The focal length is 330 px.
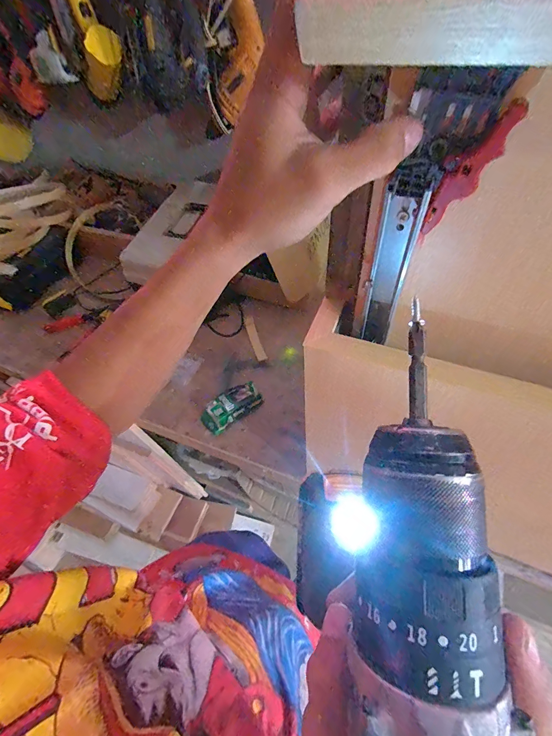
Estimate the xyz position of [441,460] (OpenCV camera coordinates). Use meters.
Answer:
(0.056, 0.031, 0.111)

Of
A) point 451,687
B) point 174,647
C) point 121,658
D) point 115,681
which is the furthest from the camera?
point 174,647

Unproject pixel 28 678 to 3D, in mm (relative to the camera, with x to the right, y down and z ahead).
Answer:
(-149, 187, 199)

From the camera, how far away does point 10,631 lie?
22.5 centimetres

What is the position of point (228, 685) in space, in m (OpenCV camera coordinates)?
(-0.048, 0.319, 0.333)

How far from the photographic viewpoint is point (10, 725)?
0.176 metres

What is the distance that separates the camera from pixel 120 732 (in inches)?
8.73

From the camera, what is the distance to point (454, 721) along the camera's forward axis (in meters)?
0.093

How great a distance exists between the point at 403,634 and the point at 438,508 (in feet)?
0.130

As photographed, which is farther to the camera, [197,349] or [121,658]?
[197,349]

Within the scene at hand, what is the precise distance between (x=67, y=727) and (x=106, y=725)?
0.032 metres

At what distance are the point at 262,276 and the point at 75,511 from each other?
3.147ft

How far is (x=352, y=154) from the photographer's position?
0.528ft

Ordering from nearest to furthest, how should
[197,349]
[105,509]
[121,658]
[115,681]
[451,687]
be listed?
[451,687], [115,681], [121,658], [197,349], [105,509]

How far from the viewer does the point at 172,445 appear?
998 millimetres

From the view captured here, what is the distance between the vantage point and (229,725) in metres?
0.307

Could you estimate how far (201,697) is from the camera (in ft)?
1.041

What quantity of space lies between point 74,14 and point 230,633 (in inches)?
45.77

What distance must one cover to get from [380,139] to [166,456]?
1.209 m

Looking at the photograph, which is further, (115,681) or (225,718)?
(225,718)

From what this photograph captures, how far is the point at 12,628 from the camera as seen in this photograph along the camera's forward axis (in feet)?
0.744

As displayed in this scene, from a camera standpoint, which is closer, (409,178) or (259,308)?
(409,178)

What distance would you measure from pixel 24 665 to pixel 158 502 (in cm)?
107.4
